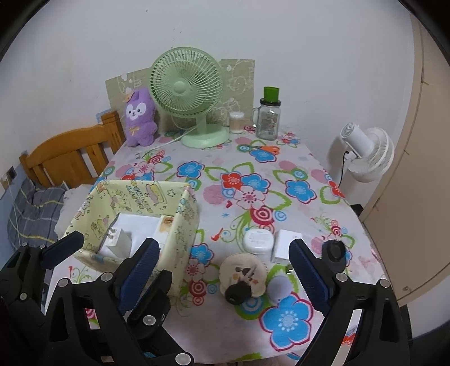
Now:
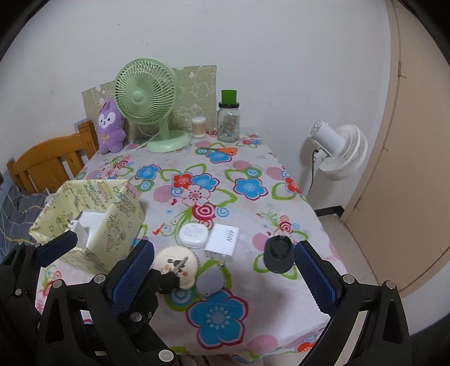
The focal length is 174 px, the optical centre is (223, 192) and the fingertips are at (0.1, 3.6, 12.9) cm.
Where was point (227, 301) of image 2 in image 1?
[295, 305]
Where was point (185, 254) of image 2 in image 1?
[253, 262]
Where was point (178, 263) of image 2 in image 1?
[247, 271]
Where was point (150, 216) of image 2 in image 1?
[204, 219]
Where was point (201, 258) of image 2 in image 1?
[267, 264]
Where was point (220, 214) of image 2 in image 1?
[279, 218]
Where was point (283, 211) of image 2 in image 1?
[332, 215]
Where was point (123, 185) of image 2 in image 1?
[183, 189]
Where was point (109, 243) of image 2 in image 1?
[176, 258]
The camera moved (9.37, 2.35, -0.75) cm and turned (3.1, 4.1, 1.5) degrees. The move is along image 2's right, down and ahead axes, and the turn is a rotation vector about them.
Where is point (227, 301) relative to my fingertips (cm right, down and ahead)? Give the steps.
In image 1: (295, 305)
Lens distortion: too large to triangulate
Depth by eye ≈ 21.2 cm
Right of the camera ≈ 0.5 cm
Down from the camera ≈ 15.5 cm
From the fingertips = (right, down, depth) − fingertips = (0.5, 15.5, 21.2) − (0.1, 3.6, 12.9) = (0.4, 11.9, 8.3) cm
Between the fingers? no
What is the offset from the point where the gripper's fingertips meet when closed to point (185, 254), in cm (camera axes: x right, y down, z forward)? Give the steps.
In image 1: (253, 262)
Lens distortion: too large to triangulate
Depth by eye ≈ 26.4 cm
Right of the camera ≈ -6.2 cm
Down from the camera ≈ 10.0 cm
From the fingertips = (right, down, depth) − fingertips = (-6.2, 10.0, 26.4) − (0.1, 3.6, 12.9) = (-6.3, 6.4, 13.5) cm
Between the fingers? no
